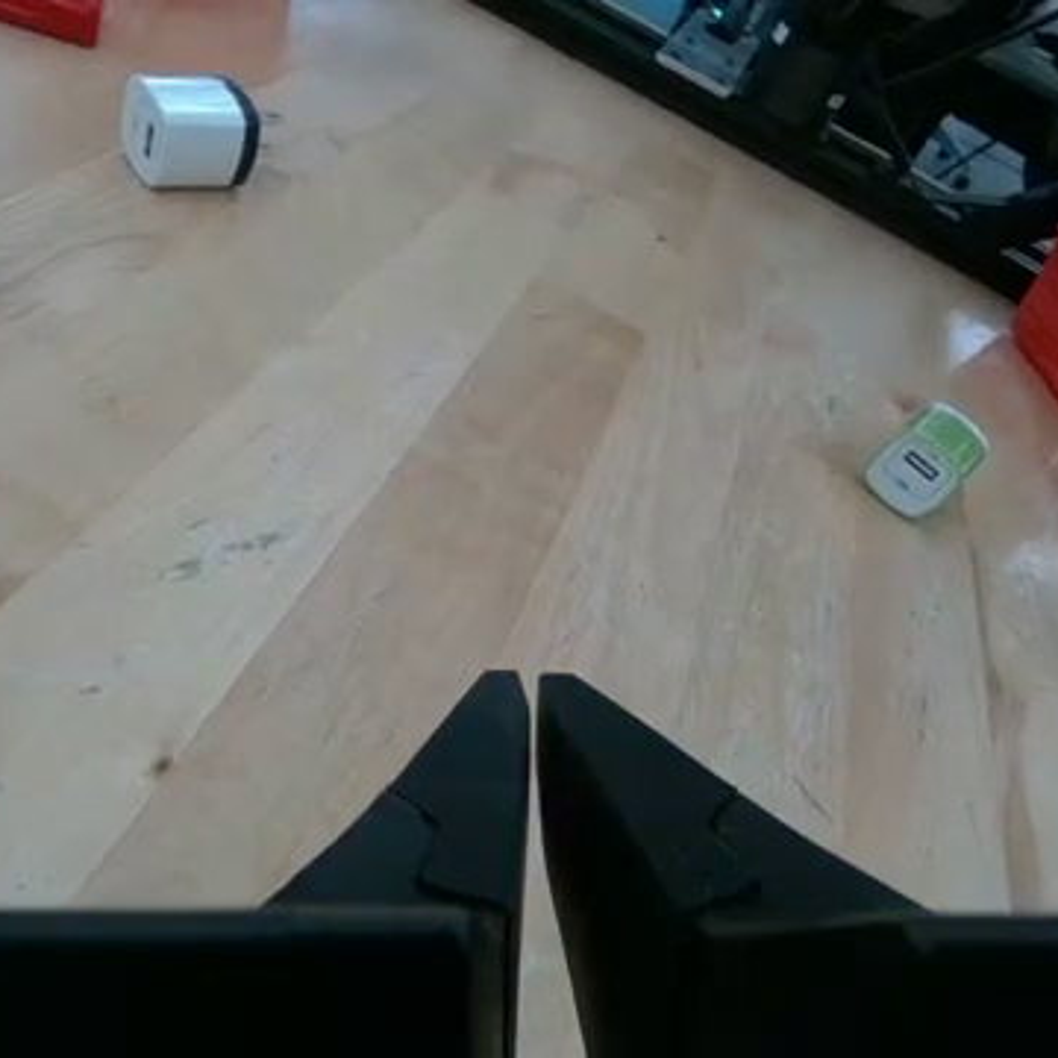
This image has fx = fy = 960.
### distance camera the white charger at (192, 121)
29.5 centimetres

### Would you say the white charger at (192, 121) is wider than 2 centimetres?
yes

